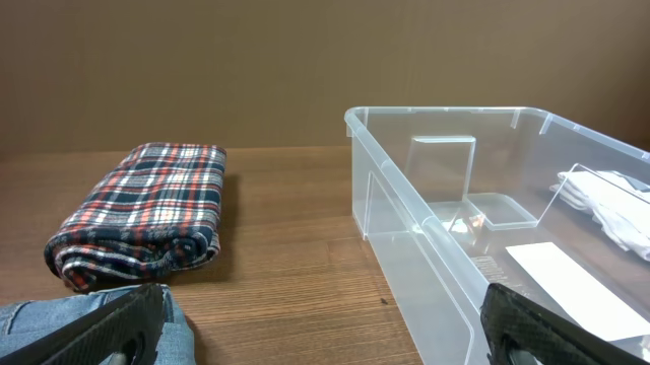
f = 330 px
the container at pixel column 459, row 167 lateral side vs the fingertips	right
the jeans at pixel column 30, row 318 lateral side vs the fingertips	left
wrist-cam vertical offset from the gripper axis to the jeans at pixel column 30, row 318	9.5 cm down
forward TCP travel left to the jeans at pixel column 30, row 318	7.6 cm
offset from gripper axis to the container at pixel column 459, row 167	18.5 cm right and 10.9 cm down
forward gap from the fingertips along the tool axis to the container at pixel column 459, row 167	35.0 cm
